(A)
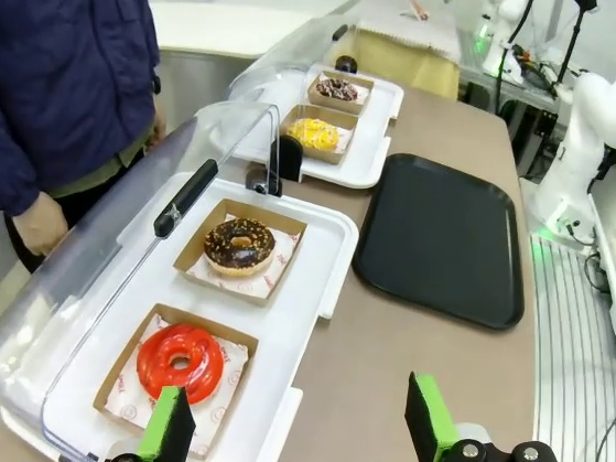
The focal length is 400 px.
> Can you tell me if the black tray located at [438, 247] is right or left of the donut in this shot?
right
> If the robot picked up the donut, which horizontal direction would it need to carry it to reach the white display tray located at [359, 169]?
right
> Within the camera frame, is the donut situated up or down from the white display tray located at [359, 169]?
down
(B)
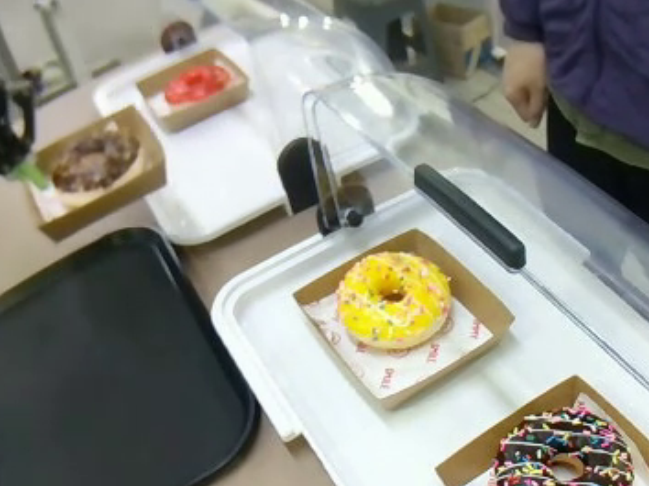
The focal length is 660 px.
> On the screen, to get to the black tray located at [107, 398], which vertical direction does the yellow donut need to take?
down
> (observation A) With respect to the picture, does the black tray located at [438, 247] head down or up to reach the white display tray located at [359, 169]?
up
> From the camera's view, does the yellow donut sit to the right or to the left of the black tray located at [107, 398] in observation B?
right
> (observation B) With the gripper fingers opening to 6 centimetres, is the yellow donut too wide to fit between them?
yes
